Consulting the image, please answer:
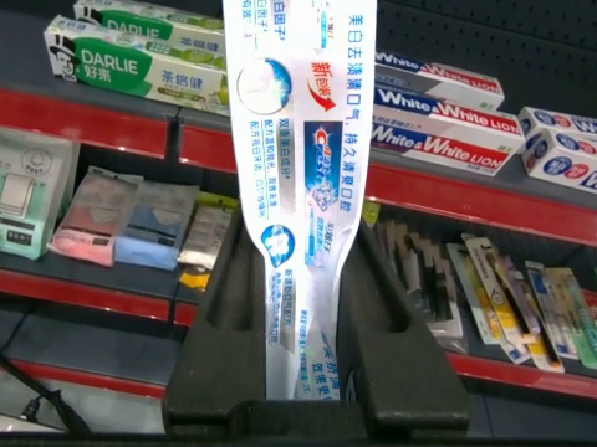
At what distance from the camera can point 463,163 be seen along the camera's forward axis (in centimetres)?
46.3

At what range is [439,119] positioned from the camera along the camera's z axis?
426 mm

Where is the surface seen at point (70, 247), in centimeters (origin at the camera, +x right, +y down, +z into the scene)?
(-42.6, 4.5, 72.0)

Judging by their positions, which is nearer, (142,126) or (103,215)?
(142,126)

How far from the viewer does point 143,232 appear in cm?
75.3

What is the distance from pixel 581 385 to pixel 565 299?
0.578 ft

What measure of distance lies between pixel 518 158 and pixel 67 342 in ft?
3.468

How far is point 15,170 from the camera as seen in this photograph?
0.697 meters

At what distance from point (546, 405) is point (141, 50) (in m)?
1.342

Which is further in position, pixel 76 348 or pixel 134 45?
pixel 76 348

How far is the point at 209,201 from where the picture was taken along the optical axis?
0.867 metres

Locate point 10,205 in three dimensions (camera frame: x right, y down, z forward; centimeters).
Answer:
(-52.3, -3.3, 69.1)

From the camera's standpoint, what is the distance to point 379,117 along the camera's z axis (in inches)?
16.69

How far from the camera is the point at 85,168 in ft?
2.715

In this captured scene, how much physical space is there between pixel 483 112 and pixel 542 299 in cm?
64.1

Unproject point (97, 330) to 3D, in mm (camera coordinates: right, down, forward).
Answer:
(-533, 285, 1031)

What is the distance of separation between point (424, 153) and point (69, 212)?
25.38 inches

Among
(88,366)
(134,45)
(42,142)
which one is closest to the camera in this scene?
(134,45)

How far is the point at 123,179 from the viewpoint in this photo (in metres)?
0.828

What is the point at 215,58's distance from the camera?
40.3 centimetres

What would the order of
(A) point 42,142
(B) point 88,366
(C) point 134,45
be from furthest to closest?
(B) point 88,366 → (A) point 42,142 → (C) point 134,45

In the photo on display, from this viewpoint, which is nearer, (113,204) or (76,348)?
(113,204)

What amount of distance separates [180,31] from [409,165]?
290 millimetres
